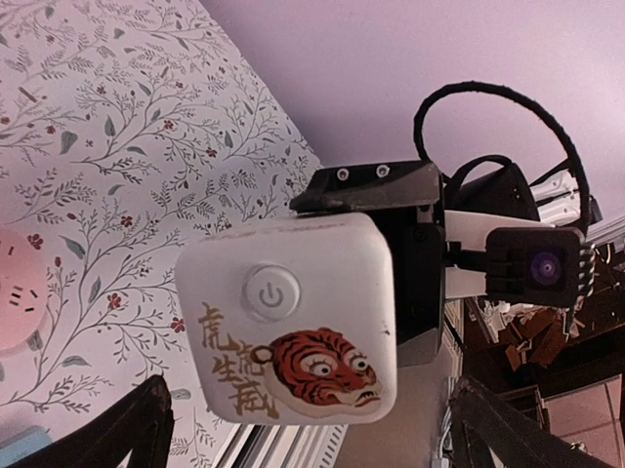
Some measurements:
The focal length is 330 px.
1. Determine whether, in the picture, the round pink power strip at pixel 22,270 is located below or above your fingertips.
In the picture, the round pink power strip at pixel 22,270 is above the fingertips.
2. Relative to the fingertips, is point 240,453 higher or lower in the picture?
In the picture, point 240,453 appears lower than the fingertips.
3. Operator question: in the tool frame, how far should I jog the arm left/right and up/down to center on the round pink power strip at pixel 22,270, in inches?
To line the gripper up with the round pink power strip at pixel 22,270 in its own frame, it should move 9.0 inches to the left and 1.0 inches down.
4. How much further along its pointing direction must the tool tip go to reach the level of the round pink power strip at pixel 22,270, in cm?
I'd say 10.1 centimetres.
